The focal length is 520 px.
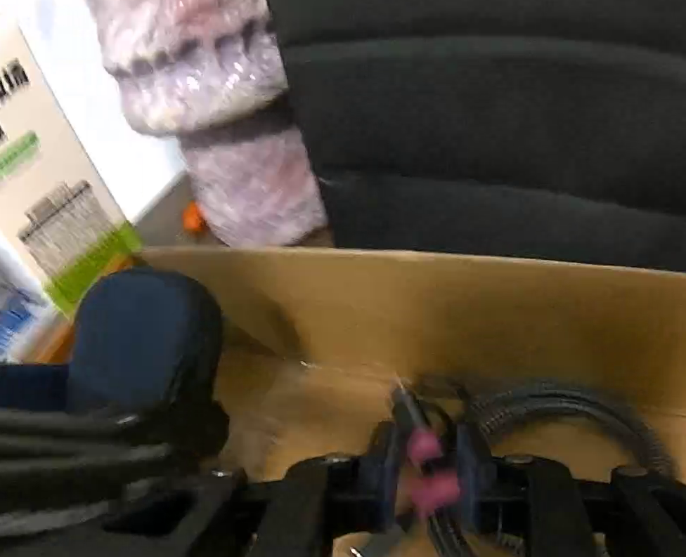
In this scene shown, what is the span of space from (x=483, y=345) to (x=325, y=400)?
73 mm

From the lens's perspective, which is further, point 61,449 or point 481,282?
point 481,282

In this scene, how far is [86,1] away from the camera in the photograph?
0.676ft

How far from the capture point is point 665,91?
0.416 ft

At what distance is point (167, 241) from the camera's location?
1.138ft

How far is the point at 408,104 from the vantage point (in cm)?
18.3

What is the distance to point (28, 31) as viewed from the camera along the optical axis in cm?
45.8

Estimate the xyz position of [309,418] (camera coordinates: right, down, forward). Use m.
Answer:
(-0.015, 0.057, 0.212)

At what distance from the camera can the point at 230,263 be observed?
20.9cm

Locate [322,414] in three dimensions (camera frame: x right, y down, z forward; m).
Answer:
(-0.009, 0.056, 0.211)

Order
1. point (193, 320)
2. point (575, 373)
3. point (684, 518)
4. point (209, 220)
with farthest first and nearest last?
point (209, 220) → point (575, 373) → point (193, 320) → point (684, 518)

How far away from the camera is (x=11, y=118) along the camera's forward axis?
0.744 feet

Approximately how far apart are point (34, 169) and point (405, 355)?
0.22 meters

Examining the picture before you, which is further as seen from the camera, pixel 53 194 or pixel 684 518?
pixel 53 194

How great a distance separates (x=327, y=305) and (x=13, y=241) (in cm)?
19.3

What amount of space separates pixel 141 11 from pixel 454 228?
0.551 feet

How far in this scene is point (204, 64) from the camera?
0.706 feet
